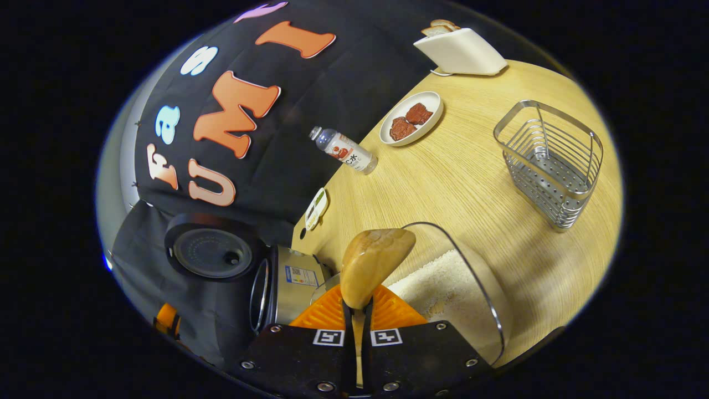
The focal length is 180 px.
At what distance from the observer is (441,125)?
1.046 ft

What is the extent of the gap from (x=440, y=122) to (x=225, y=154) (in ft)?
2.569

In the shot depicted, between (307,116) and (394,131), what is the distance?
1.129 feet

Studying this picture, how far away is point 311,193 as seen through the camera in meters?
0.823

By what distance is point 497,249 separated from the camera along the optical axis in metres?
0.149

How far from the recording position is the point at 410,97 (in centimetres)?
41.4

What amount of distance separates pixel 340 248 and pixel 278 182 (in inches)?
19.49

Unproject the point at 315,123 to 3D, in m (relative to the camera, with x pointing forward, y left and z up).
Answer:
(0.596, 0.149, 0.341)

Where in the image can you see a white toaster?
(462, 51)

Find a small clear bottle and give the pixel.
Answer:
(344, 150)

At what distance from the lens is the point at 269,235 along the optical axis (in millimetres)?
893

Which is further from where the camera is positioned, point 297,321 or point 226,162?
point 226,162

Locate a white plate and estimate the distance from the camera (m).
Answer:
[411, 118], 0.397 m

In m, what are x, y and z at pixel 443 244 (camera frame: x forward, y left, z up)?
(0.211, -0.119, -0.062)

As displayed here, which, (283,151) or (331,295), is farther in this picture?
(283,151)

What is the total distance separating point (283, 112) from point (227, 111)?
0.244m

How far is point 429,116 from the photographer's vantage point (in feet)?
1.107

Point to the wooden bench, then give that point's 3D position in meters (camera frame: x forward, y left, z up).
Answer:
(443,183), at (0.264, -0.145, 0.038)

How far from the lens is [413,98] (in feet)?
1.354

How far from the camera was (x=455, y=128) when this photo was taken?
28.0 cm
